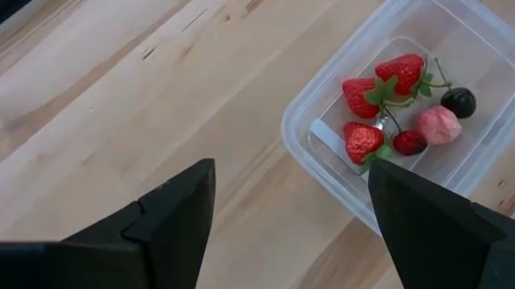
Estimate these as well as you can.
For the red strawberry at (354, 85) and the container at (433, 22), the object closer to the fingertips of the gripper is the red strawberry.
If the dark cherry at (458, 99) were picked up and set down at the red strawberry at (354, 85), it would have traveled across the image to the left.
The vertical direction in the picture that takes the dark cherry to the container at (433, 22) is up.
